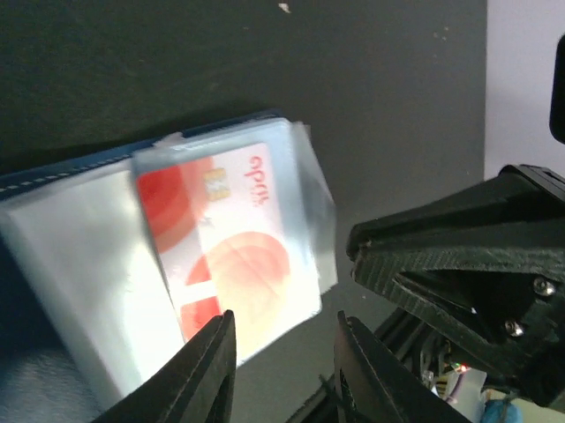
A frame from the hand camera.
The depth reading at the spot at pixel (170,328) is 12.3 cm.
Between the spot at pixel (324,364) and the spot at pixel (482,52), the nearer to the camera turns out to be the spot at pixel (324,364).
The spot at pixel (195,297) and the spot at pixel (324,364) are 12.9 cm apart.
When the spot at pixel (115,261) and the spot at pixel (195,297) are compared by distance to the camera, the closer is the spot at pixel (115,261).
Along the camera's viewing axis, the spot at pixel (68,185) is 9.5 cm out.
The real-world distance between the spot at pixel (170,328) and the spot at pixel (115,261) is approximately 3.4 cm.
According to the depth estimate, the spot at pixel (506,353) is 13.1 cm from the camera.
